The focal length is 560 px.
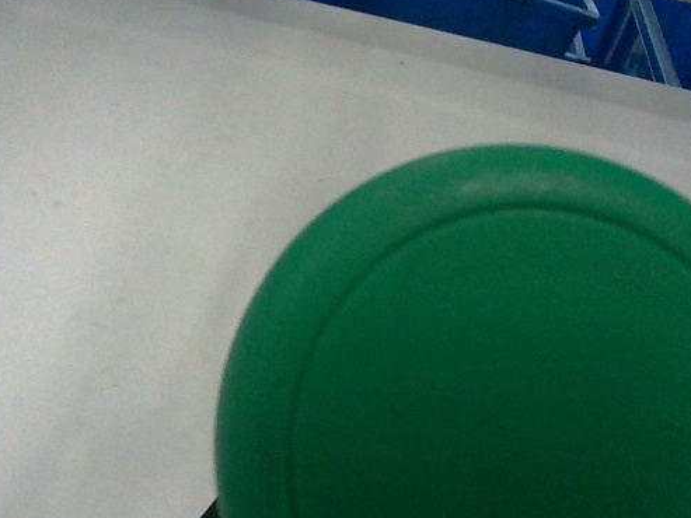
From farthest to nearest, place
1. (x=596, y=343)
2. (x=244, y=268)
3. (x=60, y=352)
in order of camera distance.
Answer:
(x=244, y=268) > (x=60, y=352) > (x=596, y=343)

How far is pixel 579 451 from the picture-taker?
0.061m

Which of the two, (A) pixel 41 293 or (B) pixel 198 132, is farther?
(B) pixel 198 132

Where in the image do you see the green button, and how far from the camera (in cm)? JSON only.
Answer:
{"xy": [512, 374], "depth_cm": 6.2}

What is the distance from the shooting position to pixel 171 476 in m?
0.215

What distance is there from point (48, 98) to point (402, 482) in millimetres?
333

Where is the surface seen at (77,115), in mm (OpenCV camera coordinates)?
(-150, -81, 315)

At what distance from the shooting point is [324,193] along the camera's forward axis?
30.4 centimetres

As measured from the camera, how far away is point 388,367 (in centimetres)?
6.3

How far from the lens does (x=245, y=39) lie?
37.0 centimetres

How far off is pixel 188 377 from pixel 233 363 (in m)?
0.183

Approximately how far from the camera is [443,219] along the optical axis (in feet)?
0.207

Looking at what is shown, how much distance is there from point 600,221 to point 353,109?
0.296 m

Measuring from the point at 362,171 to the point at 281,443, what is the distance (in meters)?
0.263

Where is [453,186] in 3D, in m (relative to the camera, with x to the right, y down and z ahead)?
(0.012, -0.008, 0.064)

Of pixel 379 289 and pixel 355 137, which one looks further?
pixel 355 137

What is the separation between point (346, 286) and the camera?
0.206ft

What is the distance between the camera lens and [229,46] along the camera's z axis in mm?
364
